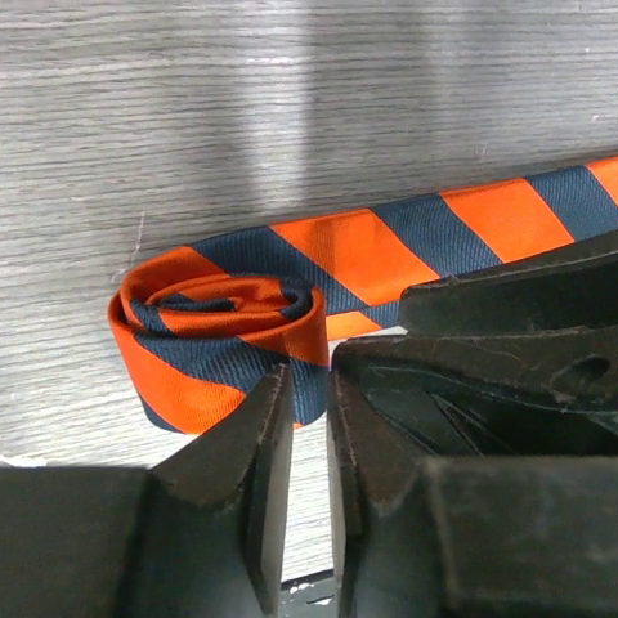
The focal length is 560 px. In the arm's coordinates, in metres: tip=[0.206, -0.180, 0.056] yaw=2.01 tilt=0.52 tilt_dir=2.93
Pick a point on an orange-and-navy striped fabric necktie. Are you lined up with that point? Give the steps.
Orange-and-navy striped fabric necktie: pixel (234, 305)
Going straight down, the gripper lands at: (306, 377)
Offset right in the image ≈ -0.014 m
Offset up in the image ≈ 0.014 m
Image right, in the arm's axes = (cos(yaw), sin(yaw)) = (cos(2.01), sin(2.01)) = (-0.425, 0.905)
Image up, in the arm's axes = (-sin(yaw), cos(yaw)) = (-0.905, -0.425)
Move = offset right · image right + offset up · image up = -0.014 · (-0.425, 0.905) + 0.014 · (-0.905, -0.425) = (-0.007, -0.019) m
New position = tip + move = (0.206, -0.180) + (-0.007, -0.019) = (0.199, -0.199) m
Length of the move = √((-0.007)² + (-0.019)²) = 0.02025 m
Lined up (within 0.02 m)? 0.02025 ≥ 0.02, so no
